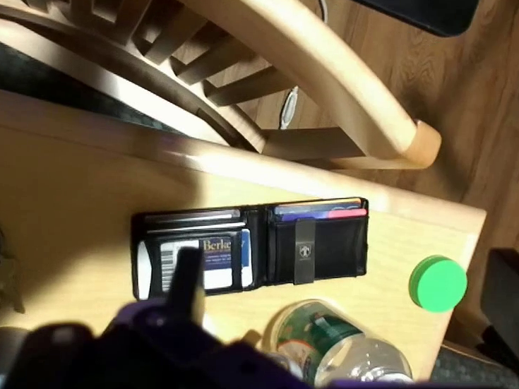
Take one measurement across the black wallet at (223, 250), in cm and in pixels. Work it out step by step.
Actual size ≈ 23.1 cm
Opposite edges: (131, 257), (365, 240)
Size in the image = √((365 − 131)² + (257 − 240)²) = 235 px
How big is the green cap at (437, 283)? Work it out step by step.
Actual size ≈ 5.9 cm
Opposite edges: (425, 308), (450, 259)
Size in the image = √((450 − 425)² + (308 − 259)²) = 55 px
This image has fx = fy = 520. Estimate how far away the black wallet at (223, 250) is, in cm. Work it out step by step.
Distance from the camera = focal length × actual size / size in the image = 520 × 23.1 / 235 = 51.1 cm
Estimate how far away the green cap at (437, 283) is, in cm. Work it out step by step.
Distance from the camera = focal length × actual size / size in the image = 520 × 5.9 / 55 = 55.8 cm
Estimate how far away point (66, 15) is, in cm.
59.4
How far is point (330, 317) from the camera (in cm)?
49.1
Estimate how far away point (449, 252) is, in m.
0.56
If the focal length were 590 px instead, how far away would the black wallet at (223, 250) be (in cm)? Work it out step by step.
Distance from the camera = focal length × actual size / size in the image = 590 × 23.1 / 235 = 58.0 cm
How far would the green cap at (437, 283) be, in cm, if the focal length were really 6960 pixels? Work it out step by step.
Distance from the camera = focal length × actual size / size in the image = 6960 × 5.9 / 55 = 746.6 cm
